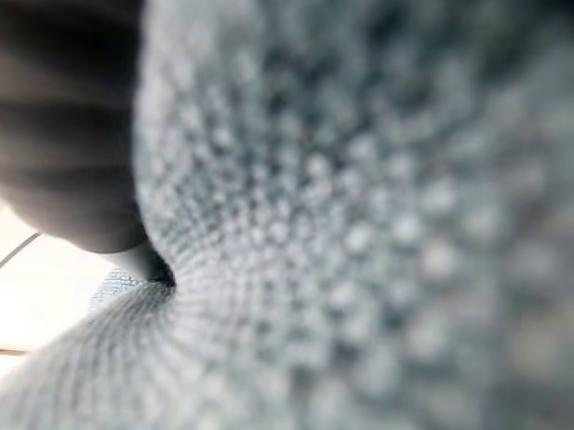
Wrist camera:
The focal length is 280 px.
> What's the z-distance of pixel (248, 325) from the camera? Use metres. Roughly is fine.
Looks like 0.04m.
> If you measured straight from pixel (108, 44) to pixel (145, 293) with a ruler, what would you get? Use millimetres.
Roughly 48mm.
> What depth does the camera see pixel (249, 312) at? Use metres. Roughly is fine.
Depth: 0.04m.
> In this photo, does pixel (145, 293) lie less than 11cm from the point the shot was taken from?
yep
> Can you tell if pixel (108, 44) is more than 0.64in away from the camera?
yep
